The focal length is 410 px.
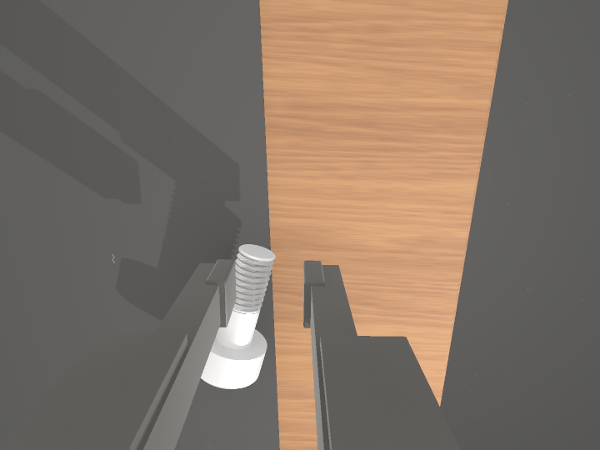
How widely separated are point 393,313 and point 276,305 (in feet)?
0.182

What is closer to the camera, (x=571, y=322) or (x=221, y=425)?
(x=221, y=425)

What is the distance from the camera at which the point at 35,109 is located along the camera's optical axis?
0.557 ft

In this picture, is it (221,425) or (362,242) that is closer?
(362,242)

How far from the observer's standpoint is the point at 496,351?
1198mm

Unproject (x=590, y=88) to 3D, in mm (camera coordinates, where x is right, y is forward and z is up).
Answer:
(708, 1011, 332)

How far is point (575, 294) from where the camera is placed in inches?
45.37

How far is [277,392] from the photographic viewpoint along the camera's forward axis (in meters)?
0.206

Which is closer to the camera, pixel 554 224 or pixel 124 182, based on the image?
pixel 124 182

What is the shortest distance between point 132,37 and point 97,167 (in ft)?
0.180

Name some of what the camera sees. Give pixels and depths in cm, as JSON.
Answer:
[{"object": "bolt", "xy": [236, 340], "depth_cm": 17.2}]

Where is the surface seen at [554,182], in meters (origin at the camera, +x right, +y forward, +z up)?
(0.658, 1.071, 0.109)

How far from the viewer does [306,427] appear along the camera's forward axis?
21.2cm

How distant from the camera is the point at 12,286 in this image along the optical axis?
0.190m

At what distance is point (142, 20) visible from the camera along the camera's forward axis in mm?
161

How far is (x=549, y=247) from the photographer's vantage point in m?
1.117

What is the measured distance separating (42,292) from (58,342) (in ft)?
0.087

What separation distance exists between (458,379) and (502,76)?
0.845 metres
